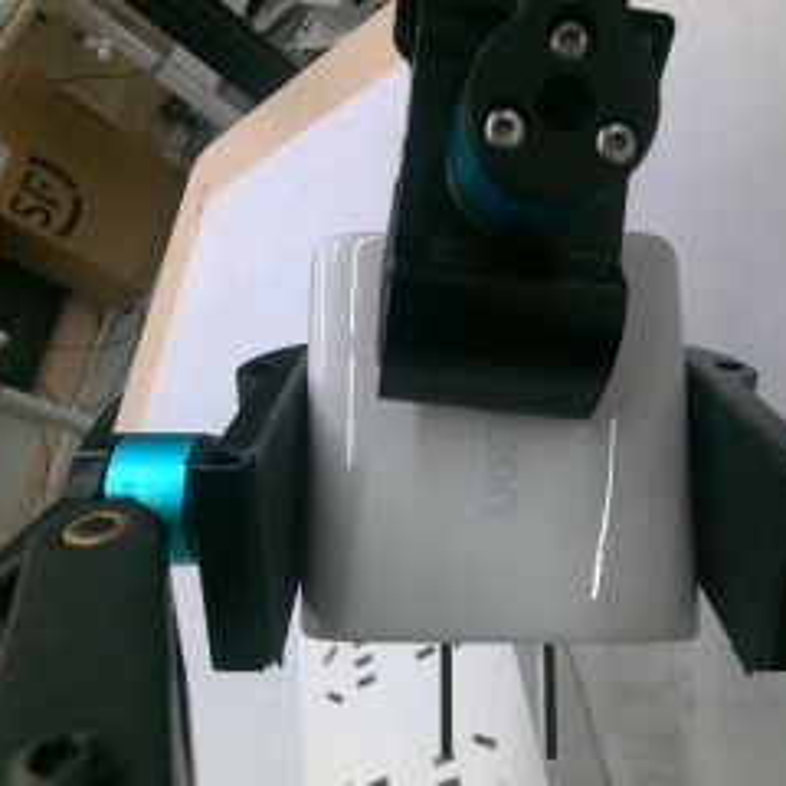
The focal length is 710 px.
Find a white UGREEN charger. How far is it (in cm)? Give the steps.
Location: (499, 522)
Opposite edges: (312, 438), (686, 438)
Size in pixels = 686 − 312 = 374 px
Real size ≈ 4.6 cm
Distance = focal length × real size / size in pixels = 710 × 4.6 / 374 = 8.7 cm
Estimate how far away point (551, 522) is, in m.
0.087
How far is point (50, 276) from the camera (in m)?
2.448
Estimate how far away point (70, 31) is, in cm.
236.7
